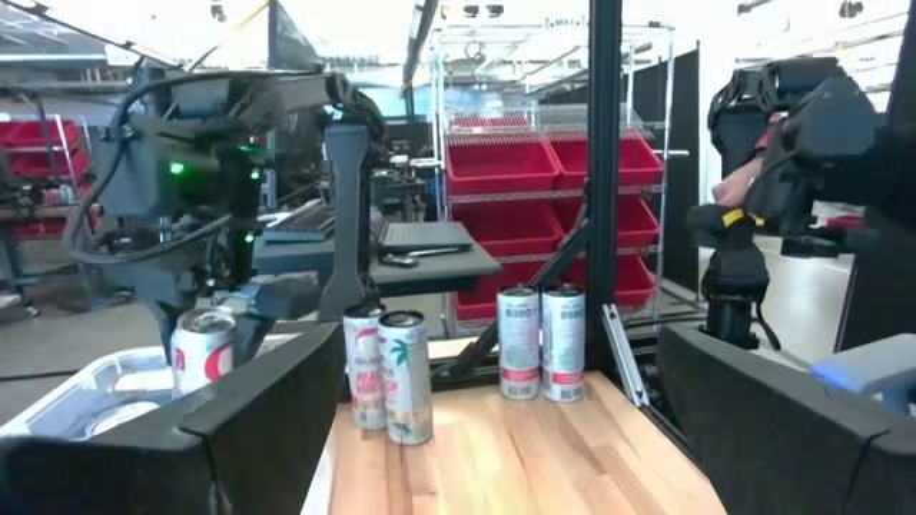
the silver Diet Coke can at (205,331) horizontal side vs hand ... left
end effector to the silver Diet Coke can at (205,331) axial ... 24.1 cm
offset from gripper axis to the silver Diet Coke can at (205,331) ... 22.3 cm left, then 12.9 cm down
